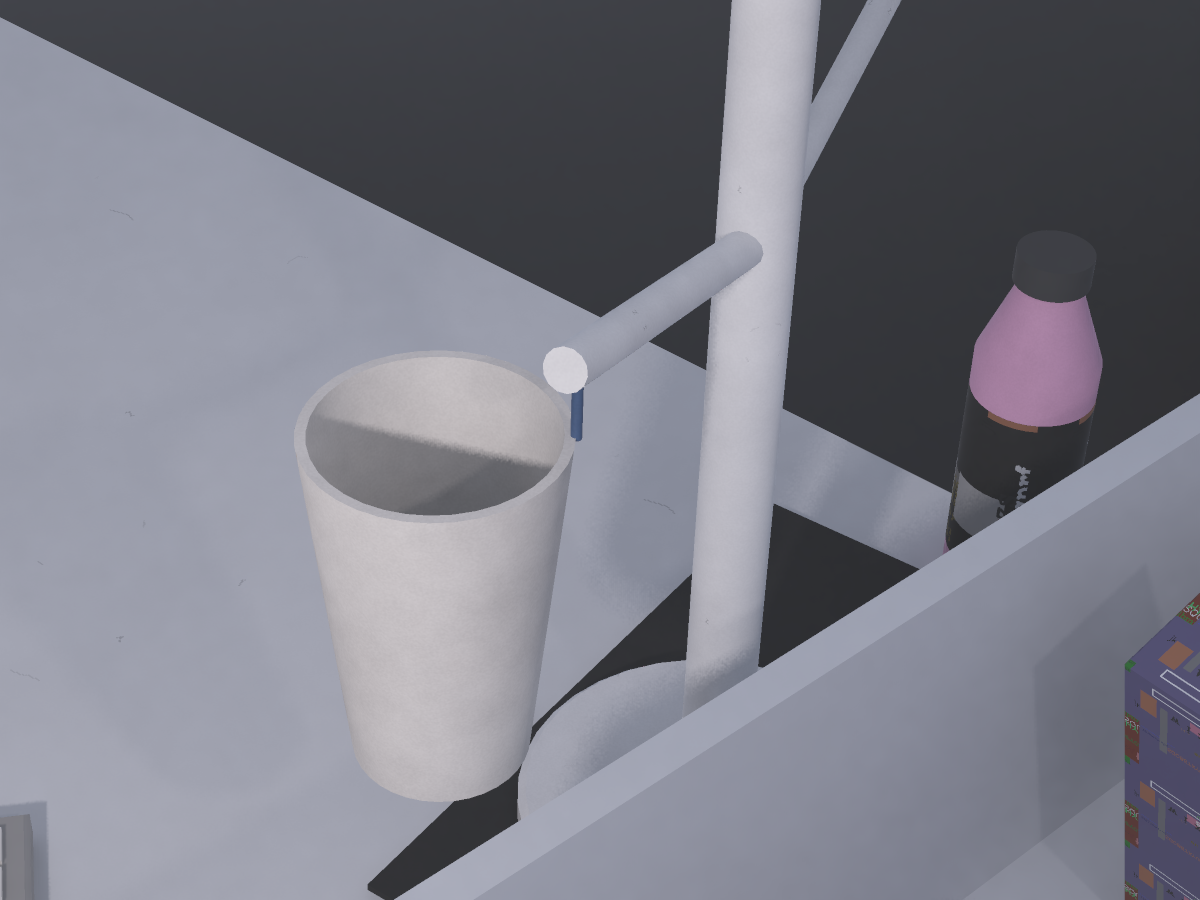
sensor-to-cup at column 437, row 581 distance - 613 mm
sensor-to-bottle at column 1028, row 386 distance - 914 mm
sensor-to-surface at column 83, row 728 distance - 918 mm
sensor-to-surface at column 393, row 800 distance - 893 mm
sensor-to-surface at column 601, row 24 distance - 2841 mm
